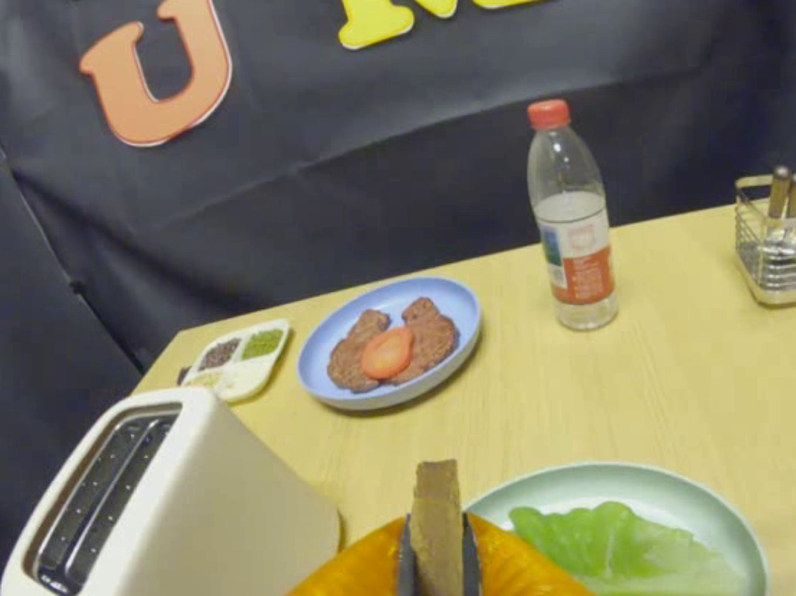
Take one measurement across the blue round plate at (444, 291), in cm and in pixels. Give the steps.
Physical span ≈ 21.3 cm
Opposite edges: (305, 387), (479, 300)
Span in the image = √((479 - 305)² + (387 - 300)²) = 195 px
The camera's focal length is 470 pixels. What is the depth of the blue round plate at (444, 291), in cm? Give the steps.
Depth = focal length × physical span / span in the image = 470 × 21.3 / 195 = 51.3 cm
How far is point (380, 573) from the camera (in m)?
0.101
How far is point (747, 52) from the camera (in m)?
0.504
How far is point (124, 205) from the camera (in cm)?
70.0
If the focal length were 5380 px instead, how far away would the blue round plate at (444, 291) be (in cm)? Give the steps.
Depth = focal length × physical span / span in the image = 5380 × 21.3 / 195 = 587.7 cm
